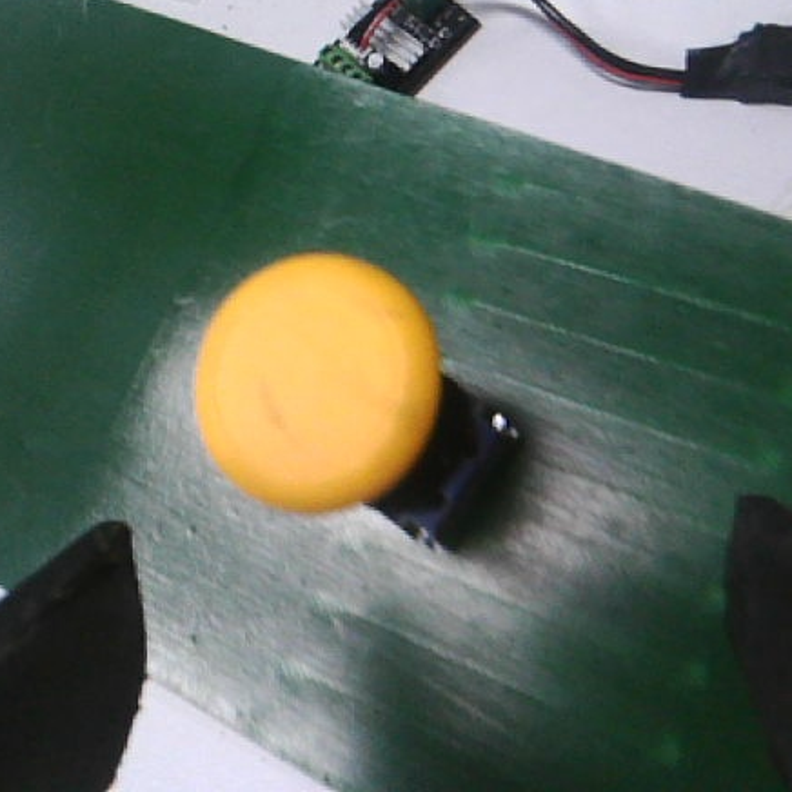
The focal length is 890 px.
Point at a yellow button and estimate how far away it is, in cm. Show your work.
Pixel: (316, 384)
Endpoints: (319, 253), (319, 509)
Apparent span = 509 - 253 = 256 px
Actual span ≈ 3.9 cm
Distance = focal length * actual span / apparent span = 890 * 3.9 / 256 = 13.6 cm
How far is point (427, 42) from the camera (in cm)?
30.1
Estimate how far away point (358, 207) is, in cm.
21.6
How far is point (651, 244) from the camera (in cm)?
19.9
